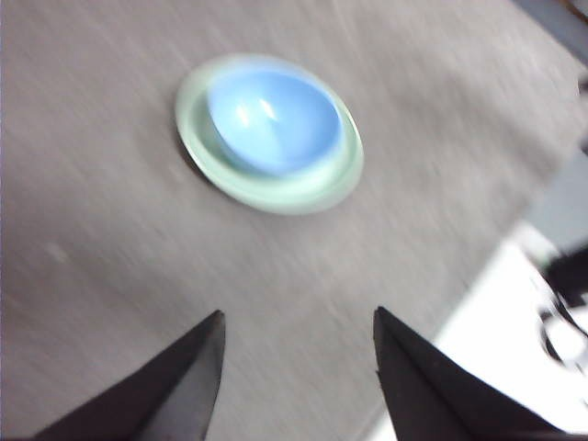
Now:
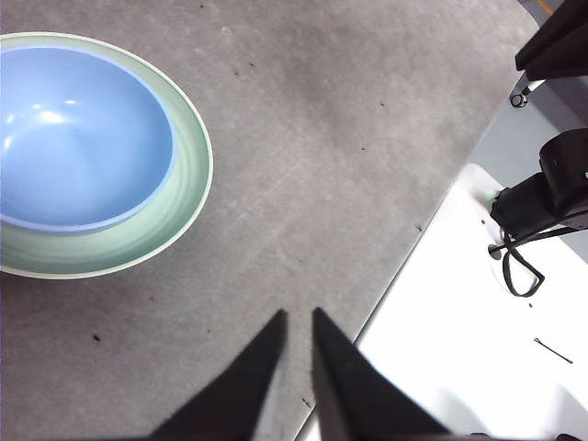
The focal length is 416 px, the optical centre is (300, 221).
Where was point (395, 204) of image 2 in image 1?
[444, 265]
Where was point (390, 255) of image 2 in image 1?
[437, 315]
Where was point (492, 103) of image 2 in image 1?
[549, 164]
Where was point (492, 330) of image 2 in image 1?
[542, 397]
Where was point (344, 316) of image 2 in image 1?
hidden
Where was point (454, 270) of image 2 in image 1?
[503, 333]
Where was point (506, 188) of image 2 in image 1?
[561, 252]
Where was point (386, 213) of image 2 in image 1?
[434, 273]
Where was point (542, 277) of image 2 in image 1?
out of view
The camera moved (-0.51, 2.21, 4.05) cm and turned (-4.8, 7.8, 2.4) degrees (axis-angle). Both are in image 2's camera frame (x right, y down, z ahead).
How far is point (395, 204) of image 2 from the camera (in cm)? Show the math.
In image 1: (444, 265)
Lens distortion: small
Without the rotation = (444, 265) rotated by (4.8, -7.8, -2.4) degrees = (383, 224)
Disparity in y = 224 - 204 = 20 px
Pixels from centre = 224 - 221 = 3 px
Depth = (focal length · move down - pixels from centre · move ahead) / disparity = (416 · 2.21 - 3 · 4.05) / 20 = (919.36 - 12.15) / 20 = 907.21 / 20 = 45.4 cm
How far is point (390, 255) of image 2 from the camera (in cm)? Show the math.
In image 1: (437, 315)
Lens distortion: small
Without the rotation = (437, 315) rotated by (4.8, -7.8, -2.4) degrees = (378, 272)
Disparity in y = 272 - 255 = 17 px
Pixels from centre = 272 - 221 = 51 px
Depth = (focal length · move down - pixels from centre · move ahead) / disparity = (416 · 2.21 - 51 · 4.05) / 17 = (919.36 - 206.55) / 17 = 712.81 / 17 = 41.9 cm
